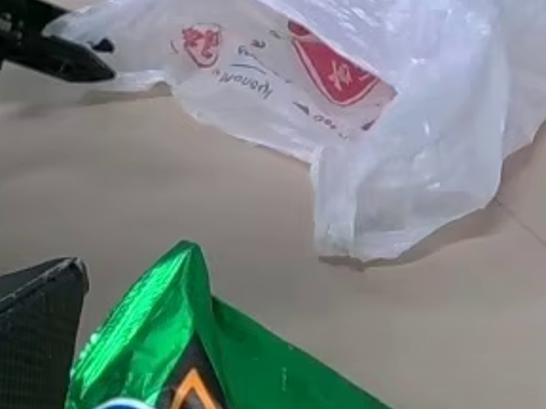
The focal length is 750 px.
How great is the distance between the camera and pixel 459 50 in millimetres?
403

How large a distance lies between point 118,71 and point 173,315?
362mm

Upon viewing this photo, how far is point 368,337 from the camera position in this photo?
13.47 inches

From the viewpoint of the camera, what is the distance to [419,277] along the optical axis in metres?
0.380

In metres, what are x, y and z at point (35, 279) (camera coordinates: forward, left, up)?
(0.088, 0.028, -0.009)

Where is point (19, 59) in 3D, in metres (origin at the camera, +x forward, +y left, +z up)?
(0.509, 0.171, 0.098)

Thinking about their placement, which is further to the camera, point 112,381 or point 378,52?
point 378,52

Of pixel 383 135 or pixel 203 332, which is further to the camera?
pixel 383 135

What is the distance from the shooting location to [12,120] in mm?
509

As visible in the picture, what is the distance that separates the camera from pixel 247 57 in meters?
0.495

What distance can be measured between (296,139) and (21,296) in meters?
0.412

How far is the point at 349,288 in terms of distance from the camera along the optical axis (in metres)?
0.373

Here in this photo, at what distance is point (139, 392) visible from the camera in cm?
21.1

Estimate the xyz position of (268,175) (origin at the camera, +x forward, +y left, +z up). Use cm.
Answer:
(46.3, 0.3, 1.8)

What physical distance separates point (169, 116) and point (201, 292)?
0.995 ft

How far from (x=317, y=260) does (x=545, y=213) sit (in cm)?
14.2

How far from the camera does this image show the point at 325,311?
0.358 meters

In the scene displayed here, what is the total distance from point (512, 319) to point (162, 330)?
0.197 metres

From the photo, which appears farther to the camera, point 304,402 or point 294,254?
point 294,254

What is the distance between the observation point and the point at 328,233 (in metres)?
0.387

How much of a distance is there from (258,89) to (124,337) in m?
0.298
